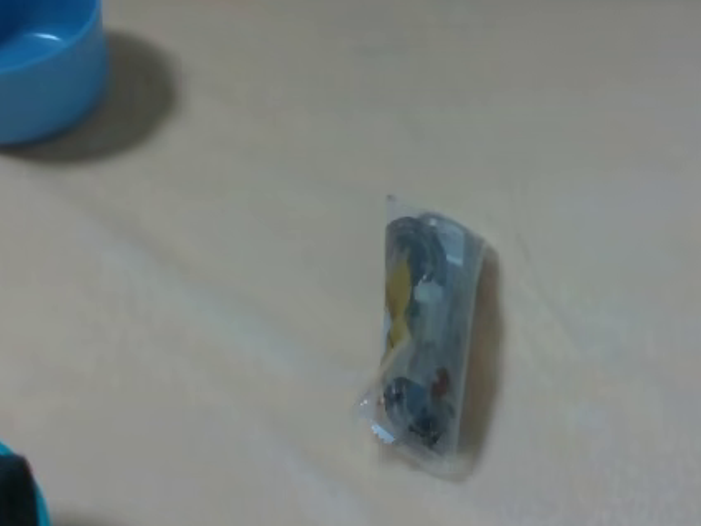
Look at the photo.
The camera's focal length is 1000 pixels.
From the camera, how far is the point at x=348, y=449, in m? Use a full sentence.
The range from the camera to the point at x=348, y=449 is 0.432 m.
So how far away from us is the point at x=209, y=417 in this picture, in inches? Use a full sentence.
Looking through the camera, the point at x=209, y=417 is about 17.3 in away.
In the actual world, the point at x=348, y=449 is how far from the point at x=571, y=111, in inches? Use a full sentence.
The 3D distance between the point at x=348, y=449 and the point at x=571, y=111 comes to 10.1 in.
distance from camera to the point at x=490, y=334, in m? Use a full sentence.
The range from the camera to the point at x=490, y=334 is 0.472 m.
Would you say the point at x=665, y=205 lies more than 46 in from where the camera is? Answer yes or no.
No
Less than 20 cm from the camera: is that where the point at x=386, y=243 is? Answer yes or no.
No
